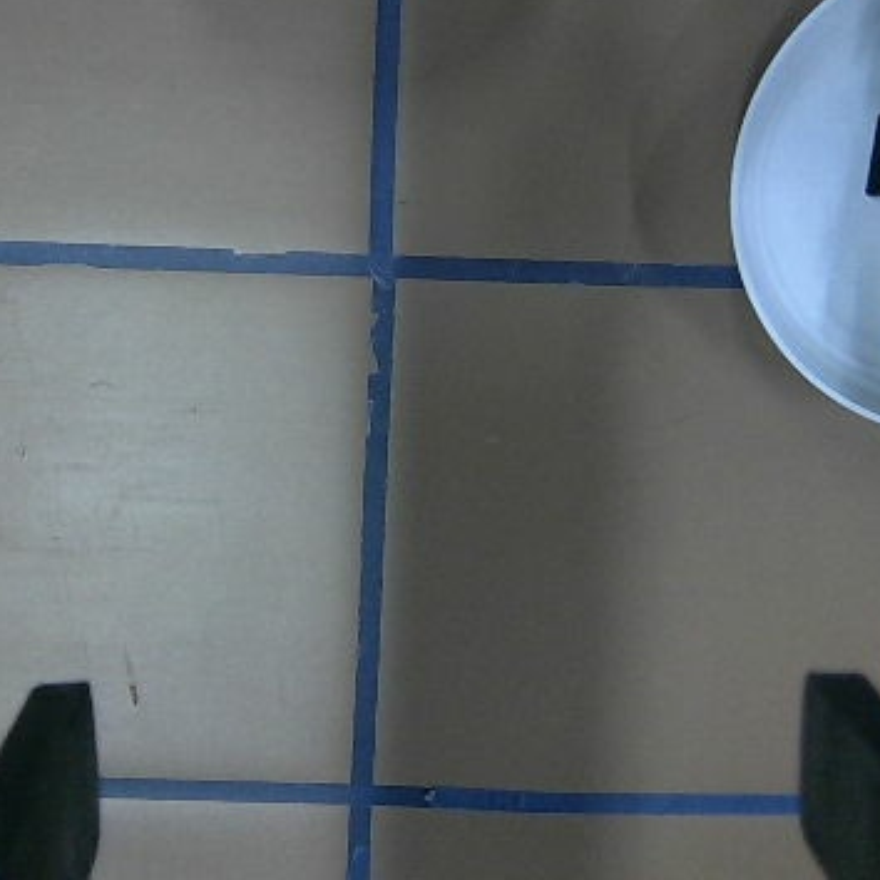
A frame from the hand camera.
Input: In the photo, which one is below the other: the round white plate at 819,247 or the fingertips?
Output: In the photo, the fingertips are below the round white plate at 819,247.
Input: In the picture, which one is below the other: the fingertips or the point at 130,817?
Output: In the picture, the point at 130,817 is below the fingertips.
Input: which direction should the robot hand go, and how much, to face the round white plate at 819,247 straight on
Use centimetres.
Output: Needs 18.1 cm to the right and 3.7 cm up to point at the round white plate at 819,247.
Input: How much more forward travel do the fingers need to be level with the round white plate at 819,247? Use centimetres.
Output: The round white plate at 819,247: 33.3 cm.
